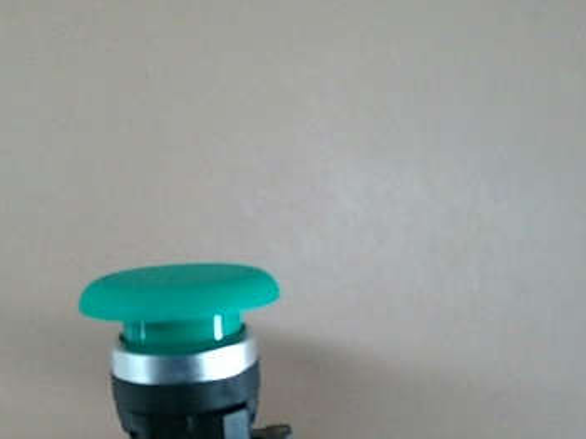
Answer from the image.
Distance of the button seen at (181,294) from the lens? -> About 116 millimetres.
How far is pixel (243,158) from where the picture was taken? -> About 345 millimetres.
What depth would a depth sensor at the camera report for pixel (382,94)? -> About 344 millimetres.
Estimate the distance that separates the button seen at (181,294) and pixel (436,302). -> About 238 millimetres.
Is pixel (305,324) at less than 800 millimetres from the camera? Yes or no? -> Yes.
Quick one: depth of pixel (496,89)? -> About 341 millimetres.
